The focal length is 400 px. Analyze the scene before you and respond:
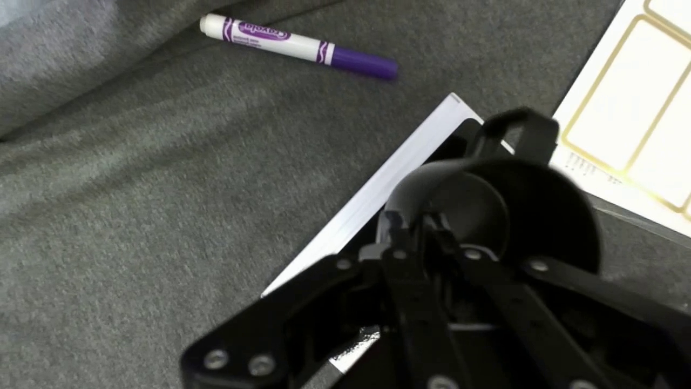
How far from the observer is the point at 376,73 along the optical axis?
281 mm

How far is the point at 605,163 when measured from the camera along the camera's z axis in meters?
0.276

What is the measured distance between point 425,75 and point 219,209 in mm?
179

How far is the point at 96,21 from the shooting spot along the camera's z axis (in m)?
0.254

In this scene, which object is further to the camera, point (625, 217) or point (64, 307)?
point (64, 307)

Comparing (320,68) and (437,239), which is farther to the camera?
(320,68)

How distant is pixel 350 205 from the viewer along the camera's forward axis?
0.919ft

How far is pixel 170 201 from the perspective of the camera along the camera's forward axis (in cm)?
29.3

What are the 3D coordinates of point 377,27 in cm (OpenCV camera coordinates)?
(2.3, -12.1, 28.4)

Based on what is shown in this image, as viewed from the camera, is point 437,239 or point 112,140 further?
point 112,140

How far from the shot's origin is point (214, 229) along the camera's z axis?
29.5 centimetres

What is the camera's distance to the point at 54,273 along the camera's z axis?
0.975 ft

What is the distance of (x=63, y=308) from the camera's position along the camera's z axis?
299 mm

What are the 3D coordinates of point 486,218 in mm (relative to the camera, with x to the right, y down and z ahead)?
(91, 14, 255)

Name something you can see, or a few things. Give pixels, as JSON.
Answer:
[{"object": "black mug", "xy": [510, 208]}]

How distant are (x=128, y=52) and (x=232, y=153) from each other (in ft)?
0.302

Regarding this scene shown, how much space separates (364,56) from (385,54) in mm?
17

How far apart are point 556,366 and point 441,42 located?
0.255m
